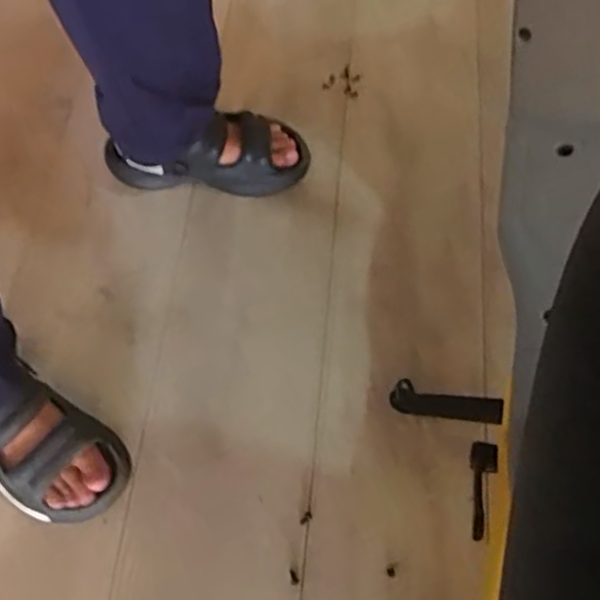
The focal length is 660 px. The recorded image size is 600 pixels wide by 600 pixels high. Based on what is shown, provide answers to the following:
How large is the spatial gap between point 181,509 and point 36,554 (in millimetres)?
160

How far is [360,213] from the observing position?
912 mm

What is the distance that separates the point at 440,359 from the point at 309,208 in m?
0.27

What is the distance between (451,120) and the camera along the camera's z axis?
0.98 meters

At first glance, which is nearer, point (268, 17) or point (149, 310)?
point (149, 310)

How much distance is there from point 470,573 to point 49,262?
0.63 meters

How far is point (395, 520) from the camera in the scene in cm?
71.1

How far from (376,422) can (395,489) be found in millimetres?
80

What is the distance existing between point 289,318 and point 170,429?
198 mm

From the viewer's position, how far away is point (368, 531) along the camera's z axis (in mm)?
709

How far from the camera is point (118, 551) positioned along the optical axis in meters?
0.71

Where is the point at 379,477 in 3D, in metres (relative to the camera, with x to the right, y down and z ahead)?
(0.089, 0.199, 0.734)

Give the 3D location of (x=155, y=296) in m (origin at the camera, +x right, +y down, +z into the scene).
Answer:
(-0.184, -0.004, 0.850)

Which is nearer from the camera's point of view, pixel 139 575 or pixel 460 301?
pixel 139 575

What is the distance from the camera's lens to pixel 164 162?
0.87 m

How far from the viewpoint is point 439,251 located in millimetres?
890

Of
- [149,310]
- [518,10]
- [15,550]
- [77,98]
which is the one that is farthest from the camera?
[77,98]

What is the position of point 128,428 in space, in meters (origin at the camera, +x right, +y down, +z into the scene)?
(-0.199, 0.149, 0.765)

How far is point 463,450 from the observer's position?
0.76 metres

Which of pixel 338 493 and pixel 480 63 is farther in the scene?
pixel 480 63

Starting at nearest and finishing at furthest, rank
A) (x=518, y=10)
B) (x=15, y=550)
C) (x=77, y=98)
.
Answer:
(x=518, y=10)
(x=15, y=550)
(x=77, y=98)

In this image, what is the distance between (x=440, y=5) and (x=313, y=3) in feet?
0.68

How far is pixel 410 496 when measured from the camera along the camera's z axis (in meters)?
0.72
